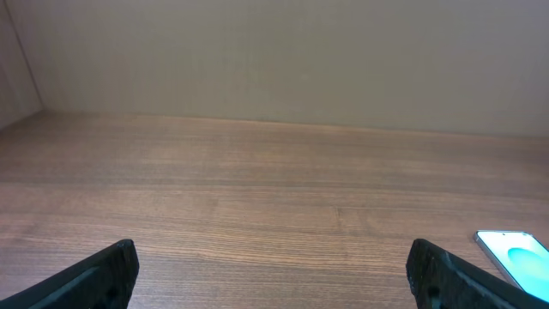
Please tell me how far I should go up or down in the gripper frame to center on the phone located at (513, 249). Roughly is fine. 7 inches down.
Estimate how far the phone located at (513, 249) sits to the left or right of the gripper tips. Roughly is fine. 11 inches right.
